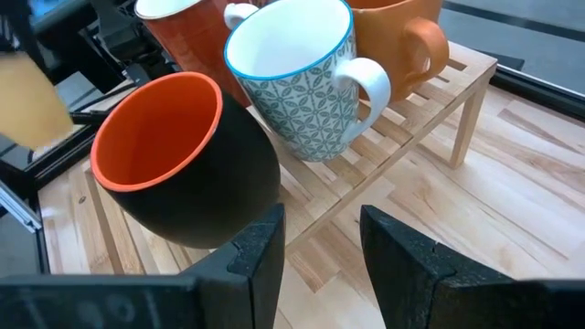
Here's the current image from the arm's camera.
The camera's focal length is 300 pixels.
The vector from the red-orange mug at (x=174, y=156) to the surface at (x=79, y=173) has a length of 8 inches.
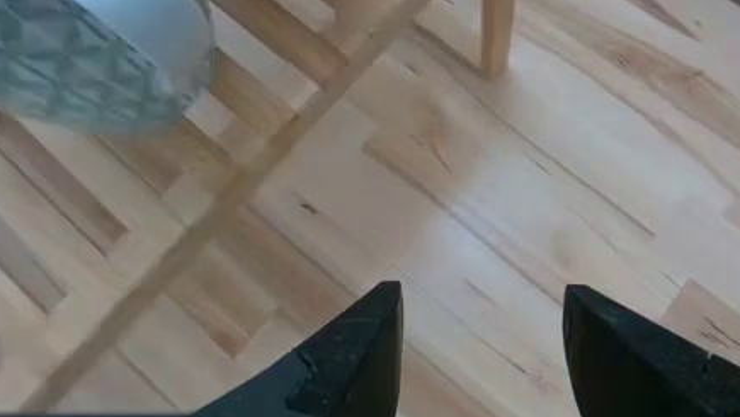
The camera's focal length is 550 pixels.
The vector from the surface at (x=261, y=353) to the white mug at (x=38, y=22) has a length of 10 inches.
